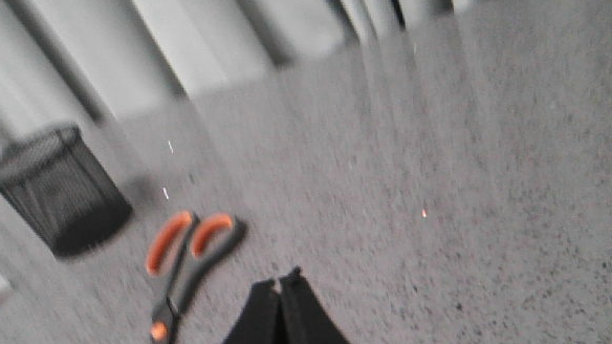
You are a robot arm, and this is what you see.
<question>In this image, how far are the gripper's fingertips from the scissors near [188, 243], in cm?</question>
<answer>roughly 29 cm</answer>
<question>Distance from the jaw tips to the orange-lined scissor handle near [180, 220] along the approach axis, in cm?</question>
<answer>roughly 29 cm</answer>
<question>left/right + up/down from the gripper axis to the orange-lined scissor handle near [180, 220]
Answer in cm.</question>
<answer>8 cm to the left, then 11 cm down</answer>
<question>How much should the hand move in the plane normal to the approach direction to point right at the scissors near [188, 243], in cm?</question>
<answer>7 cm to the left, then 12 cm down</answer>
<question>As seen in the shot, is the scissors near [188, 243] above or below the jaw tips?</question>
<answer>above</answer>
